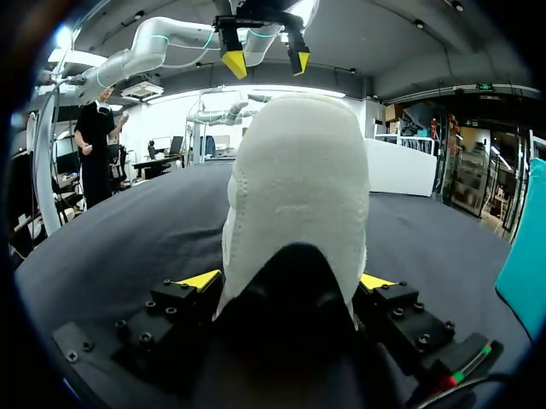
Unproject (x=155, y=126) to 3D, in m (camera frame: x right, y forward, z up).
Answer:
(-3.959, 3.951, 2.535)

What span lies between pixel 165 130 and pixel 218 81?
7.046 feet

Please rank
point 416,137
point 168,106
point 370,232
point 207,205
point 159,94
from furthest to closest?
1. point 168,106
2. point 159,94
3. point 416,137
4. point 207,205
5. point 370,232

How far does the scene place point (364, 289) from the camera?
0.081 m

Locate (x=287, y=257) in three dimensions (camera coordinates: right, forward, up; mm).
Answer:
(0, 63, -17)

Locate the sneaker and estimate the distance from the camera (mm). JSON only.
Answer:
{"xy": [294, 187], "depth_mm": 63}

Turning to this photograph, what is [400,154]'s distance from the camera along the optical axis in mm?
408

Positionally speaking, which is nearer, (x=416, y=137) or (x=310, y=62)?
(x=416, y=137)

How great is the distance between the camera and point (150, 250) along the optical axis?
0.147 metres

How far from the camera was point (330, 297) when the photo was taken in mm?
63

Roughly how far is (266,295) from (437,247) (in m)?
0.245

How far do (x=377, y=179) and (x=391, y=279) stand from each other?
36.6 centimetres

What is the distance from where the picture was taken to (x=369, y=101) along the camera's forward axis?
4.056 meters

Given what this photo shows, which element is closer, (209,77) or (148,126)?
(209,77)

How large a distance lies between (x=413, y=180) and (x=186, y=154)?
230.6 cm

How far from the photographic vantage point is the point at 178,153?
1.955 meters

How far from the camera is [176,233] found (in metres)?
0.189

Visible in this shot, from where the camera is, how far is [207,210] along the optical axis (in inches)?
10.28
